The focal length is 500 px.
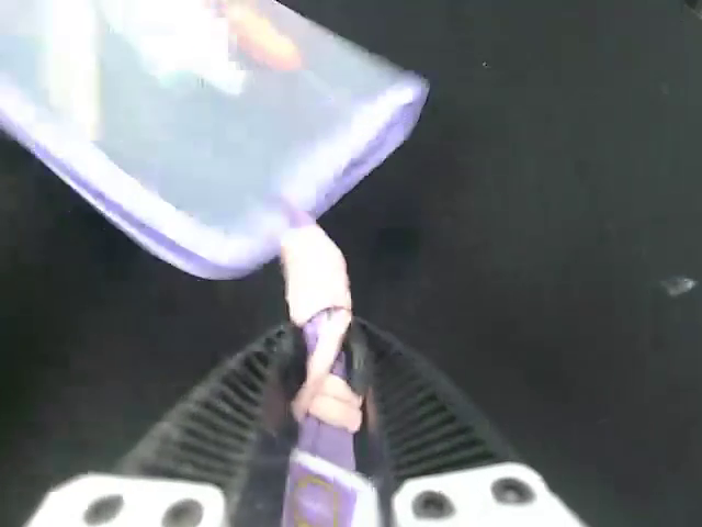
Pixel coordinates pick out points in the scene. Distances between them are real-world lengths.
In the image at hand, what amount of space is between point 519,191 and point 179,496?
0.281 m

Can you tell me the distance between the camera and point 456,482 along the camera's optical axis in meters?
0.078

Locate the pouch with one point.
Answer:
(221,144)

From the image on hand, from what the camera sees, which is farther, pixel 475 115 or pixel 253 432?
pixel 475 115

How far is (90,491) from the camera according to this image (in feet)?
0.247

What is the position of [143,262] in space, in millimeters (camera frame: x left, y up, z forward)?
(108, -3, 268)

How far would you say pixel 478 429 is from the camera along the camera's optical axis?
0.301ft

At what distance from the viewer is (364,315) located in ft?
0.940

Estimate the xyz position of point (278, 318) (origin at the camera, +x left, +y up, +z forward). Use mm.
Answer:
(38, -35, 278)

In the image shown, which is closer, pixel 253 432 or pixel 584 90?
pixel 253 432

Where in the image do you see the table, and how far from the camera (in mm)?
(548, 220), 312 mm

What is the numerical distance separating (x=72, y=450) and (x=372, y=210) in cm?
20.3

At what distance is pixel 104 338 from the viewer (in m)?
0.261

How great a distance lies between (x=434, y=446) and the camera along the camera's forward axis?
0.291ft

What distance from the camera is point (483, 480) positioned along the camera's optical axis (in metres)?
0.078

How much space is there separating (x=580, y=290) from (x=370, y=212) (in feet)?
0.464

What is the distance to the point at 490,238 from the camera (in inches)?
11.97

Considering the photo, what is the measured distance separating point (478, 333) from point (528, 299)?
0.038 meters
